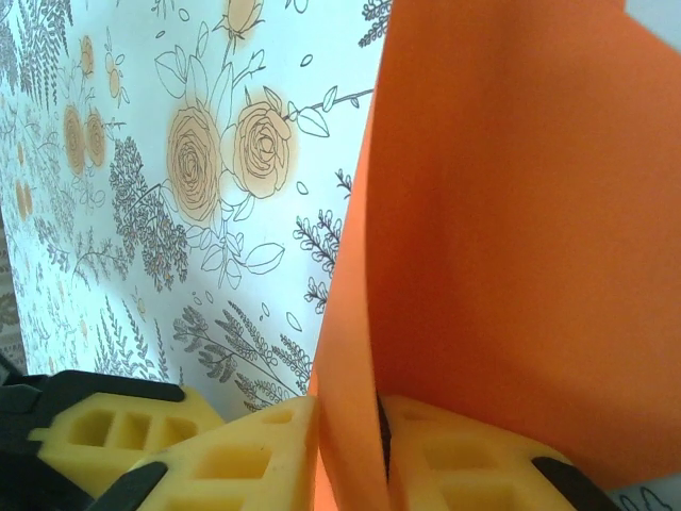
Question: does the camera sit more than 3 cm from the surface at x=429, y=147
Options: Yes | No
Answer: Yes

Question: What's the z-distance of the surface at x=93, y=295 from the camera?
Options: 47.3 cm | 26.0 cm
Answer: 26.0 cm

Question: depth from camera for the upright paper at x=511, y=267
Options: 6.8 cm | 14.7 cm | 1.4 cm | 3.1 cm
Answer: 6.8 cm

